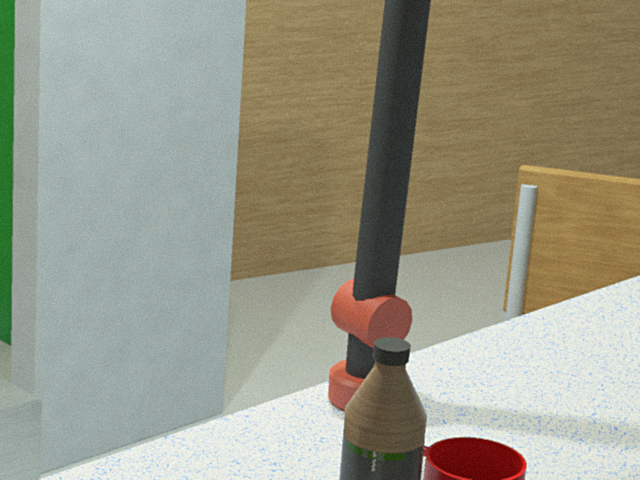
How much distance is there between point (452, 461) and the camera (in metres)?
1.419

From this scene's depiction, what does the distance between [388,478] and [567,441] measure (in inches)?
14.84

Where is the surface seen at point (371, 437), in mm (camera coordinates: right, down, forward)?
(42, 160, 1275)

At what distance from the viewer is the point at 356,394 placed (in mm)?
1296

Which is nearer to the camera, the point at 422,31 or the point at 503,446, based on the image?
the point at 503,446

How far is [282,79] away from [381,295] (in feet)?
9.361

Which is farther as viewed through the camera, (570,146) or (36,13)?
(570,146)

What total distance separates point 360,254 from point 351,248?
10.263 feet

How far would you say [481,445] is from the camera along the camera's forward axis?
141.6 centimetres

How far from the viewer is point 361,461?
128.6 cm

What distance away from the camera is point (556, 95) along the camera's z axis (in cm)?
499.5

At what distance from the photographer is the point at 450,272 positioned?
4.728 metres

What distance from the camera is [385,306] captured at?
5.240ft

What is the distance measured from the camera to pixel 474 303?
4.490 meters

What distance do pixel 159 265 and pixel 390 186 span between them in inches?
73.86

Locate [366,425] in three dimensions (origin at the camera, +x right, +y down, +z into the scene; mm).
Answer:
(38, 150, 1275)

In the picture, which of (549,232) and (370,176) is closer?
(370,176)

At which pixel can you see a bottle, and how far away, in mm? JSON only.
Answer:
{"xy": [384, 420], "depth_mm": 1272}
